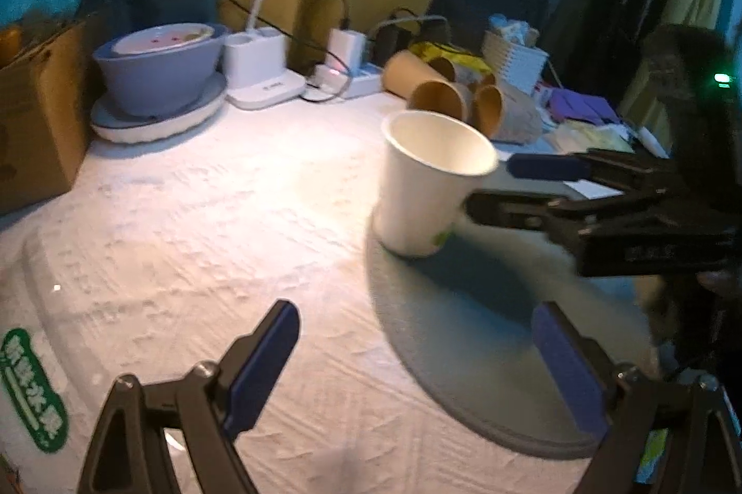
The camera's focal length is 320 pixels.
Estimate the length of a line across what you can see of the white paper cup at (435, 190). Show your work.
Physical size ≈ 9.7 cm
Edges: (430, 255), (442, 114)
Size in pixels = sqrt((442 - 430)^2 + (255 - 114)^2) = 142 px
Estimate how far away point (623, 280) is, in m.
0.265
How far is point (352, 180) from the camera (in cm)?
27.4
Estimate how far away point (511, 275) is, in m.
0.237
